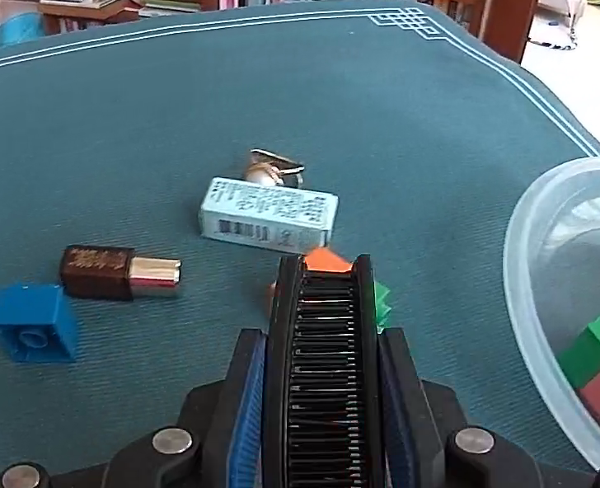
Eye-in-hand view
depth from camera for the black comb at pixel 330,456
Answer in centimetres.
About 10 cm.
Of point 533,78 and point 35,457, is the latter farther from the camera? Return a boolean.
False
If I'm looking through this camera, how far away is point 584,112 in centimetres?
About 202 cm.
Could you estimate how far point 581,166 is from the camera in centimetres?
About 26 cm.
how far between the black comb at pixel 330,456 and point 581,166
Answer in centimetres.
About 24 cm.
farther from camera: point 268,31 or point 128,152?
Point 268,31.
